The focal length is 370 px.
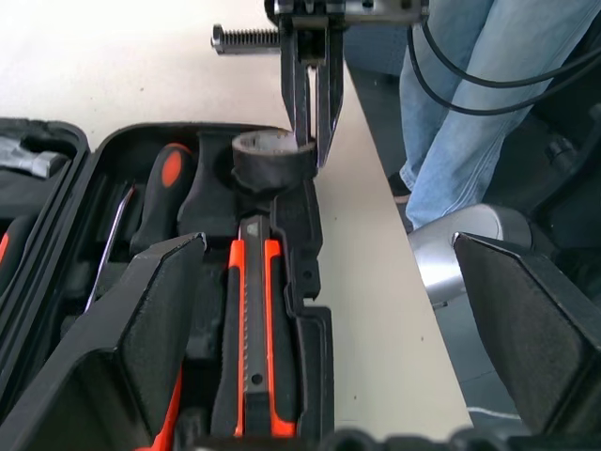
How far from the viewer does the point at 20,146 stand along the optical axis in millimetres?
243

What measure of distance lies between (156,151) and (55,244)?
0.10 metres

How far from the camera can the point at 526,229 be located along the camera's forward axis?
396 mm

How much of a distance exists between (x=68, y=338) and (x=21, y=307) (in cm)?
15.1

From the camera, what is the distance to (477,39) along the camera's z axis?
27.65 inches

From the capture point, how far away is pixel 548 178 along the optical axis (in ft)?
2.00

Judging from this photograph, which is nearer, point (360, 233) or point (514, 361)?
point (514, 361)

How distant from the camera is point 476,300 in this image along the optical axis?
92 millimetres

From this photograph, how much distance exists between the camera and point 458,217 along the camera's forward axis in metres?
0.42

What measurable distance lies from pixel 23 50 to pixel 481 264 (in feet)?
1.51

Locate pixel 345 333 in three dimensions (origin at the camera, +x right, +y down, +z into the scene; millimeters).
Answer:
(25, 60, 209)

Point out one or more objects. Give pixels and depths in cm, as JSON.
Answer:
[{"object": "orange-black utility knife", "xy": [251, 319], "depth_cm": 18.4}]

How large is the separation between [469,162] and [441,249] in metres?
0.47

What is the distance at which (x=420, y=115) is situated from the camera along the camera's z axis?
93.6 centimetres

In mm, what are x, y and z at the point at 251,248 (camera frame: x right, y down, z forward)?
(-28, 13, 212)

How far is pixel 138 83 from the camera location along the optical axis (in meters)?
0.34

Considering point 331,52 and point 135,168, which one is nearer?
point 331,52

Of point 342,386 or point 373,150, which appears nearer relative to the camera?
point 342,386
